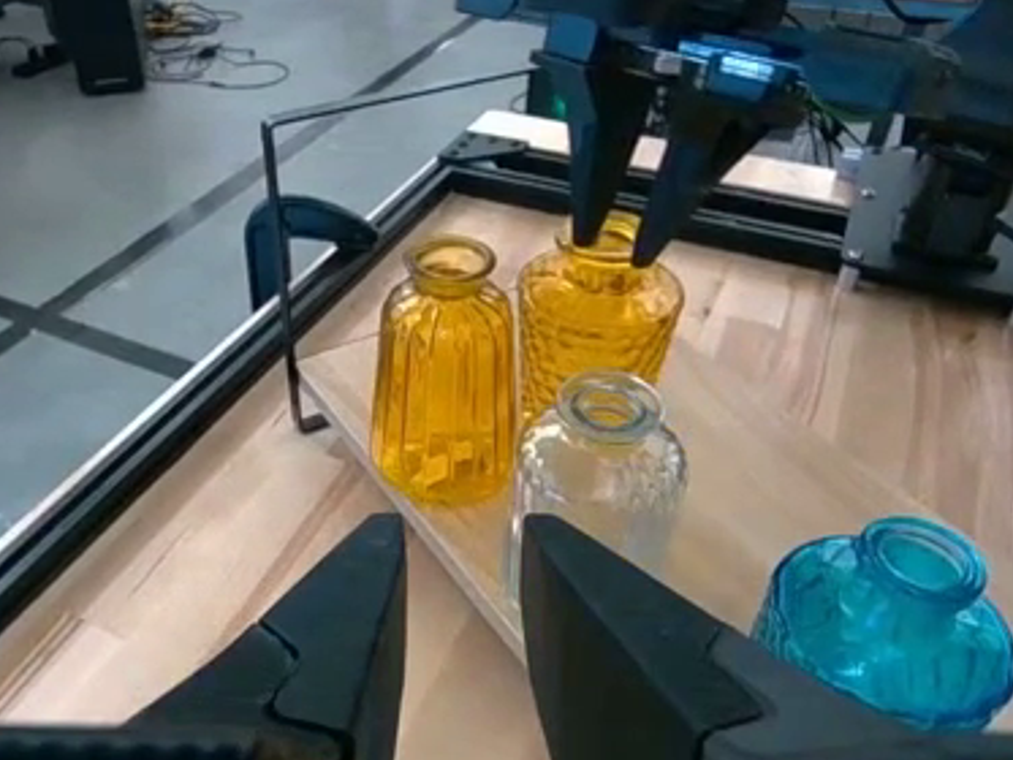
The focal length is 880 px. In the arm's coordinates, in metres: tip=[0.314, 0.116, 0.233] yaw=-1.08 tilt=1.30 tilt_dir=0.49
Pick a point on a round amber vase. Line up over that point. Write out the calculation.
Round amber vase: pixel (596, 316)
Going straight down, the gripper lands: below the picture
Gap right in the picture ≈ 0.069 m
Gap up in the picture ≈ 0.231 m
Picture right, in the arm's axes = (cos(yaw), sin(yaw)) = (cos(-1.08), sin(-1.08)) = (0.471, -0.882)
Picture up, in the arm's axes = (-sin(yaw), cos(yaw)) = (0.882, 0.471)
Move = gap right × picture right + gap up × picture up = 0.069 × (0.471, -0.882) + 0.231 × (0.882, 0.471) = (0.236, 0.048) m
Target = tip + move = (0.314, 0.116) + (0.236, 0.048) = (0.550, 0.164) m
Length of the move = √(0.236² + 0.048²) = 0.241 m
Lined up before the move (within 0.02 m)? 0.241 ≥ 0.02, so no
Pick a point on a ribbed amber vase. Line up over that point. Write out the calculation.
Ribbed amber vase: pixel (444, 370)
Going straight down, the gripper lands: below the picture
Gap right in the picture ≈ 0.007 m
Gap up in the picture ≈ 0.221 m
Picture right, in the arm's axes = (cos(yaw), sin(yaw)) = (cos(-1.08), sin(-1.08)) = (0.471, -0.882)
Picture up, in the arm's axes = (-sin(yaw), cos(yaw)) = (0.882, 0.471)
Move = gap right × picture right + gap up × picture up = 0.007 × (0.471, -0.882) + 0.221 × (0.882, 0.471) = (0.198, 0.098) m
Target = tip + move = (0.314, 0.116) + (0.198, 0.098) = (0.512, 0.214) m
Length of the move = √(0.198² + 0.098²) = 0.221 m
Lined up before the move (within 0.02 m)? 0.221 ≥ 0.02, so no
